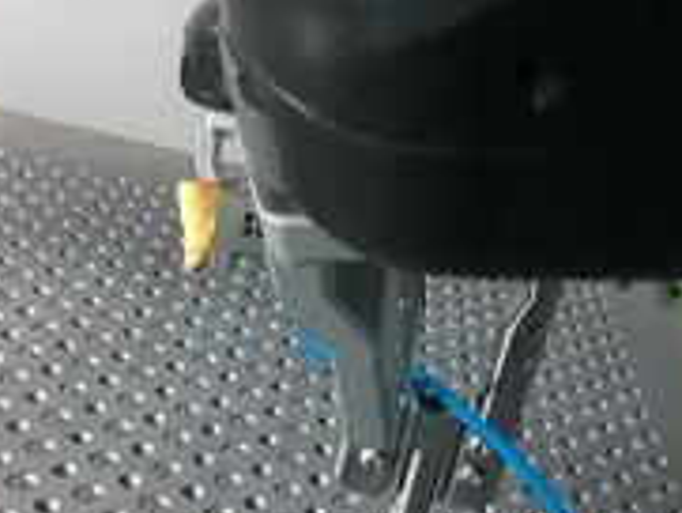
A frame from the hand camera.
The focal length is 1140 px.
What's the range from the camera to pixel (88, 148)?
65.7 centimetres
What's the range from the camera to pixel (446, 356)?
51.2 centimetres
What's the range from the camera to pixel (273, 484)?
39.4 centimetres
What's the range from the camera to pixel (39, 416)?
40.7 centimetres
What's the range from the camera to pixel (378, 499)?
39.6 centimetres
What's the range from the camera to pixel (676, 409)?
51.0 centimetres
